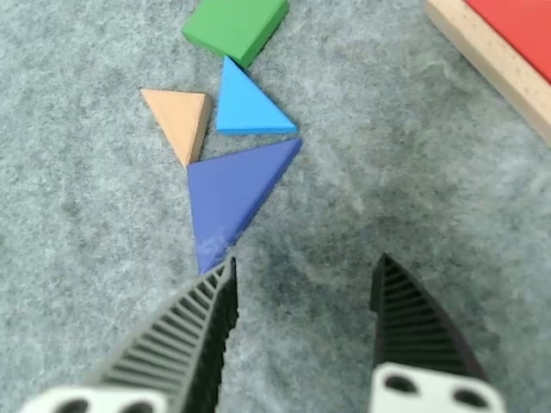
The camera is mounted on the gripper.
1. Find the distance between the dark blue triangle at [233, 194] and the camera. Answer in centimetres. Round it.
approximately 13 cm
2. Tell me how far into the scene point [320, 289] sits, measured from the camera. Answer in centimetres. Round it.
approximately 13 cm
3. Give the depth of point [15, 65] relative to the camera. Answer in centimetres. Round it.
approximately 19 cm
